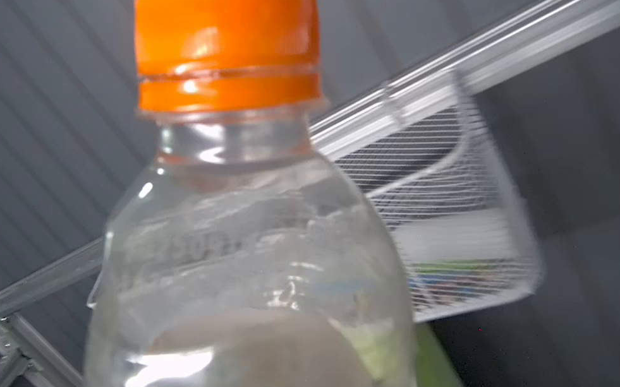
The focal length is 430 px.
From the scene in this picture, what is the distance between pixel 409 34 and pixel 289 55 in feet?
0.956

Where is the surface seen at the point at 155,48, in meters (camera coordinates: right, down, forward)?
(-0.026, -0.022, 0.066)

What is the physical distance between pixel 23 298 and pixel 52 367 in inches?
7.00

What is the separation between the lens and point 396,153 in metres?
0.368

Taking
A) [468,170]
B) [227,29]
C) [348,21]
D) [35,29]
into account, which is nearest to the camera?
[227,29]

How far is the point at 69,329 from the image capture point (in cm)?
69.9

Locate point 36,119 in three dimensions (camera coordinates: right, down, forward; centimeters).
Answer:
(-31.9, -8.0, 45.1)

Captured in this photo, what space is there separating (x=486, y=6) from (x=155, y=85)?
309mm

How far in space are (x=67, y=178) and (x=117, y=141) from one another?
0.107 meters

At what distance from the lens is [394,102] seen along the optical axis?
344 millimetres

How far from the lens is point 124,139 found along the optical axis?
1.452ft

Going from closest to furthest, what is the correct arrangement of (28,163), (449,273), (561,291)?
1. (449,273)
2. (561,291)
3. (28,163)

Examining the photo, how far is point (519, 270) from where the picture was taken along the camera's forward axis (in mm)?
291

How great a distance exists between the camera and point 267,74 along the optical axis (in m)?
0.067

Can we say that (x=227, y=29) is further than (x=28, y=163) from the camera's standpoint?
No

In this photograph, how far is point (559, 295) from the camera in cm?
45.6

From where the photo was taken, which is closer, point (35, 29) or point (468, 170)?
point (468, 170)

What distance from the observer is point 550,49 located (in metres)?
0.308

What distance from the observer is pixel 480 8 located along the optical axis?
1.037 feet

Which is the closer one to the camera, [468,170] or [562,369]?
[468,170]

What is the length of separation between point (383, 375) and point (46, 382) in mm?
885

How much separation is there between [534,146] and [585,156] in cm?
3.7

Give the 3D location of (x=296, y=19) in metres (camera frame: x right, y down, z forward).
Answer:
(-0.003, -0.027, 0.069)
